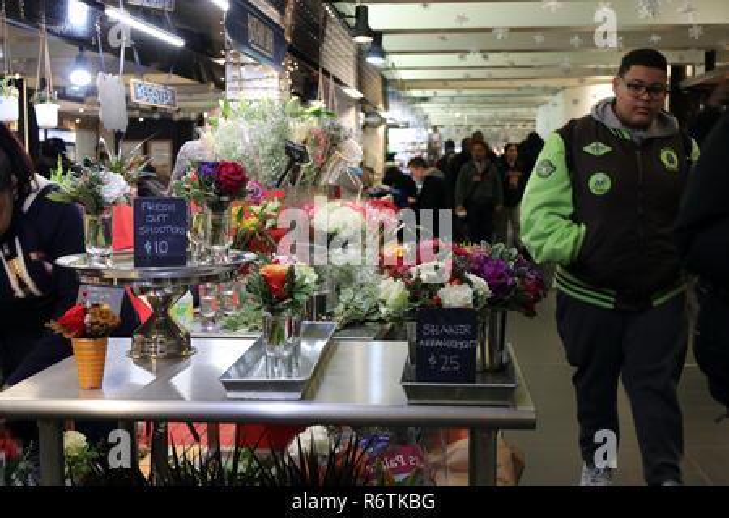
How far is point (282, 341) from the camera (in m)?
2.01
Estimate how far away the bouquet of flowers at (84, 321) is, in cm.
187.7
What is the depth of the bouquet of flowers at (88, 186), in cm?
222.3
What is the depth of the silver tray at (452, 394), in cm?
171.8
